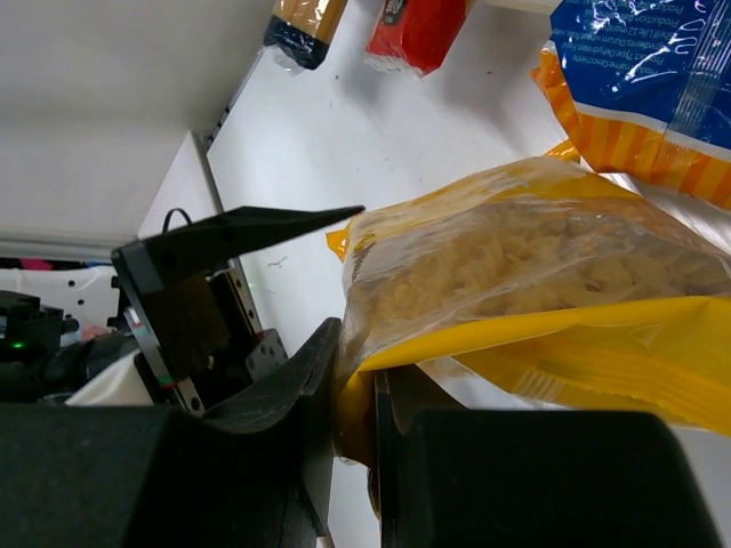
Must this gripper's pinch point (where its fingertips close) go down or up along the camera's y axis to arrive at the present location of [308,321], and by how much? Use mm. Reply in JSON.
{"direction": "down", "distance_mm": 38}

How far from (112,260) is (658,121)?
234 mm

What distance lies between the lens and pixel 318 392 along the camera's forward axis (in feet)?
0.297

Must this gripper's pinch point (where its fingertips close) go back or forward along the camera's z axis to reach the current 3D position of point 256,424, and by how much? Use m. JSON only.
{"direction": "back", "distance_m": 0.086}

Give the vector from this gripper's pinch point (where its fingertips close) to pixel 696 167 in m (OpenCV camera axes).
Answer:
(0.142, -0.063, 0.040)

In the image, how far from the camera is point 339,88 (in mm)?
487

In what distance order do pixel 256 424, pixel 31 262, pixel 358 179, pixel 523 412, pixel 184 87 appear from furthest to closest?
pixel 31 262 → pixel 184 87 → pixel 358 179 → pixel 256 424 → pixel 523 412

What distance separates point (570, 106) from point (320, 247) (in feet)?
1.044

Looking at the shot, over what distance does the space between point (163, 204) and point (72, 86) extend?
0.239 metres

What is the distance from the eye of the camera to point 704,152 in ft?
0.598

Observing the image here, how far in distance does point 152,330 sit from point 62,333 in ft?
0.440

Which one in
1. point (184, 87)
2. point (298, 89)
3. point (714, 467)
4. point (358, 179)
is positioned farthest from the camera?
point (184, 87)

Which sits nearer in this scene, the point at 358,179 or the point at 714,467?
the point at 714,467

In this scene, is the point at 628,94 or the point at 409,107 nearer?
the point at 628,94

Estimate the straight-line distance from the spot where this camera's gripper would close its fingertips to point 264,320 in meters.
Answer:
0.440

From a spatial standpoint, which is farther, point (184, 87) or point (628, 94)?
point (184, 87)

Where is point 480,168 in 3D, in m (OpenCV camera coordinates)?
(0.084, -0.082, 0.360)

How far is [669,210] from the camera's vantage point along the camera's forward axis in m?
0.264

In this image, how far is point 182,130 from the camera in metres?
0.731

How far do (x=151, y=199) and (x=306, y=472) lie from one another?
0.863 metres

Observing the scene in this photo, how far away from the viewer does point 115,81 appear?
2.025 ft

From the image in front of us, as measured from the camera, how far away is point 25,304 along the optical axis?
10.09 inches

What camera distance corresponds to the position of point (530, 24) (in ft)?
1.105

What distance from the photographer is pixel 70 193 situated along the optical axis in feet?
2.426

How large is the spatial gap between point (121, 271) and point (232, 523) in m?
0.155

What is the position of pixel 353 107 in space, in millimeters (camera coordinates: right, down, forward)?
(-23, -171, 471)

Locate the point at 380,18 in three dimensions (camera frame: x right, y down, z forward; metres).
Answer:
(0.004, -0.180, 0.318)
